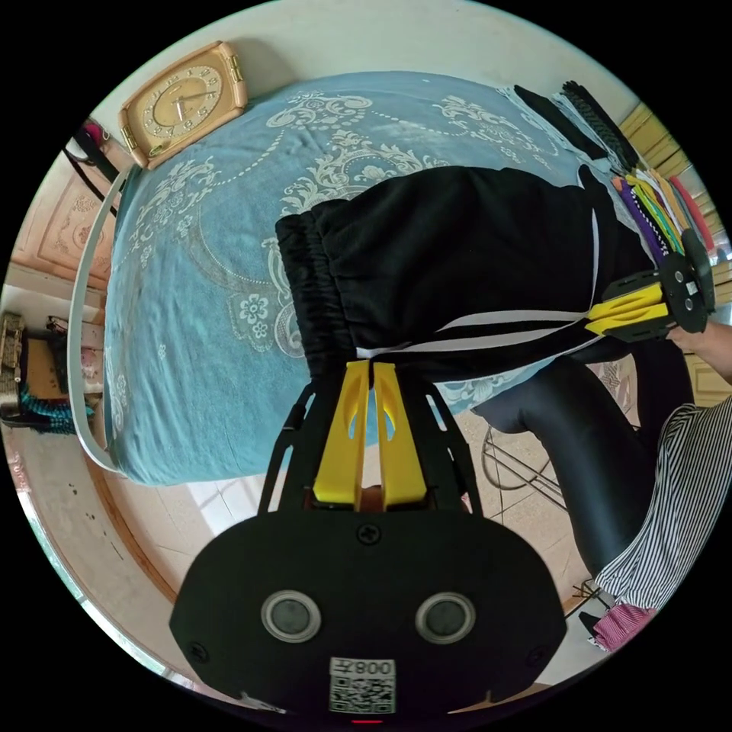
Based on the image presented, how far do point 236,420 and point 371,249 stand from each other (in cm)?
27.7

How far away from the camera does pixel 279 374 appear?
10.27 inches

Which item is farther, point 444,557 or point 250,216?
point 250,216

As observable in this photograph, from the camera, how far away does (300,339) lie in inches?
10.38

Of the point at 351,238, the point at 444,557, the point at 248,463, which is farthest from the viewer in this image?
the point at 248,463

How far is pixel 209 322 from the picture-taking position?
0.26 m

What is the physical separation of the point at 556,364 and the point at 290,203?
1.662 feet

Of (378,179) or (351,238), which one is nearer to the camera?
(351,238)

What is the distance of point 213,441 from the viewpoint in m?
0.26

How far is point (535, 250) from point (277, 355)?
0.41m

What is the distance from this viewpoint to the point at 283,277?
0.873 feet

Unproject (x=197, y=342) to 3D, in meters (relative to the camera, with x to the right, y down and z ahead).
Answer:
(-0.259, -0.045, 0.263)

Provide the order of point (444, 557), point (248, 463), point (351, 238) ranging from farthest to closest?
1. point (248, 463)
2. point (351, 238)
3. point (444, 557)

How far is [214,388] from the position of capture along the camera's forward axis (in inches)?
10.25

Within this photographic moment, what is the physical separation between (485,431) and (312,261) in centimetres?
100.2

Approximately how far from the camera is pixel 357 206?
211 mm

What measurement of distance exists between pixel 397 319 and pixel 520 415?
0.32 metres

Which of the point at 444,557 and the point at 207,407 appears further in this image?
the point at 207,407

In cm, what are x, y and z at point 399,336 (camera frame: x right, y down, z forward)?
(3.2, -3.7, 21.7)

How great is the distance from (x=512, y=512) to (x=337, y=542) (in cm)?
144.9

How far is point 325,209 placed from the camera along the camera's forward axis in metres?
0.21

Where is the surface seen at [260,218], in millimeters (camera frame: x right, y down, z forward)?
(-176, -250, 269)

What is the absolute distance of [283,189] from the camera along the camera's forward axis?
27.0cm
